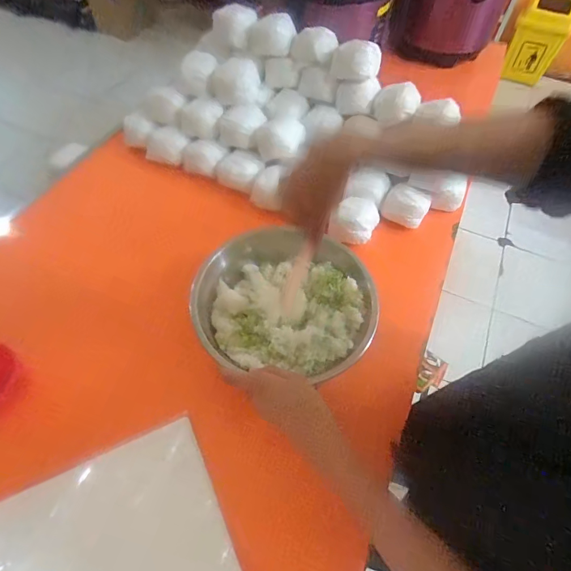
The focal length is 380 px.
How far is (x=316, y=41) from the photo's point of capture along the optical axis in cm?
65.4

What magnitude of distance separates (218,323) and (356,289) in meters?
0.18

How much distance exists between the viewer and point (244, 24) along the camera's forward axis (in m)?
0.67

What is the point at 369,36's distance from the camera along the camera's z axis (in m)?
0.85

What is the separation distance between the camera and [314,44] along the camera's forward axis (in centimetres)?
65.3

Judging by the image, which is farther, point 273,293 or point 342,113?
point 342,113

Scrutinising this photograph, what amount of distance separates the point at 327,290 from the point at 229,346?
0.488 feet

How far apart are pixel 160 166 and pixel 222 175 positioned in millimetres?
136

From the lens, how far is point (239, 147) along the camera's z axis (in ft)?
2.20

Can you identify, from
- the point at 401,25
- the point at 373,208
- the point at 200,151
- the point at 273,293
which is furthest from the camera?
the point at 401,25

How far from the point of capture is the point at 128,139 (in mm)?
725

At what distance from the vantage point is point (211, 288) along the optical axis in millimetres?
525

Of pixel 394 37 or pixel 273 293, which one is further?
pixel 394 37

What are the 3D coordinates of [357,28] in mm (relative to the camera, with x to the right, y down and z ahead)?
(152, -546, 817)

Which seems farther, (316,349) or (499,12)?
(499,12)

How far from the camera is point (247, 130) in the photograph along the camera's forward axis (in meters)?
0.65

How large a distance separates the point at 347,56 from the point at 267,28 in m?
0.15

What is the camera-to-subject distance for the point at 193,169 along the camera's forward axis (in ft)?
2.27

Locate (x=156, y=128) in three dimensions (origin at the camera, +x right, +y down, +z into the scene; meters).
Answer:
(-0.233, -0.283, 0.695)

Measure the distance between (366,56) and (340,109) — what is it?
90 mm

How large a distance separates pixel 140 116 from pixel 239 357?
0.52m

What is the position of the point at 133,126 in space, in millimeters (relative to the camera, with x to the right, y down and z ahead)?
(-283, -296, 718)

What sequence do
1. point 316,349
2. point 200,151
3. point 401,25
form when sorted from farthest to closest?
point 401,25 > point 200,151 > point 316,349
